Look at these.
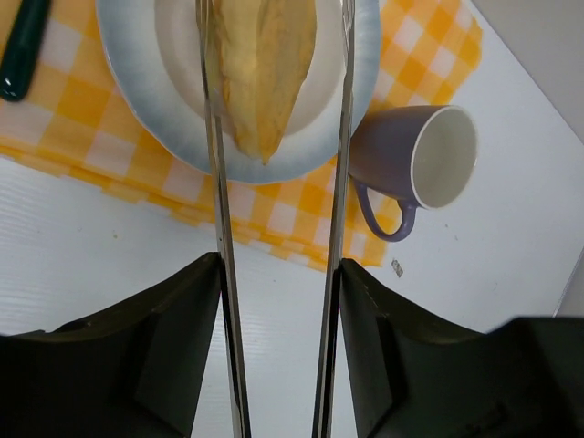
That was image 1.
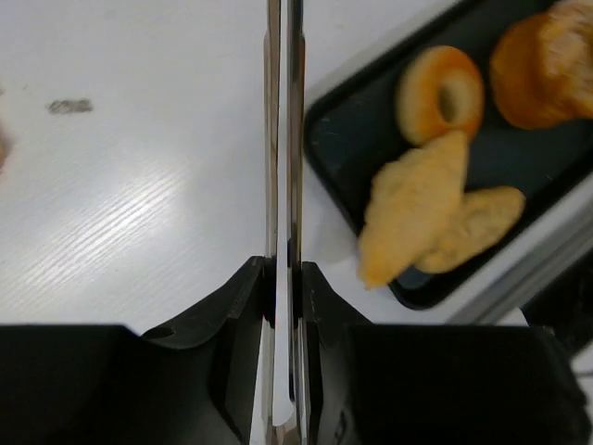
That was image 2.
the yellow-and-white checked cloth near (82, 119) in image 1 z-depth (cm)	22.5
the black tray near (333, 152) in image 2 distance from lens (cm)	34.6
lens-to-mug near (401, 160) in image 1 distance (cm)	26.8
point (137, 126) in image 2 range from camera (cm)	29.8
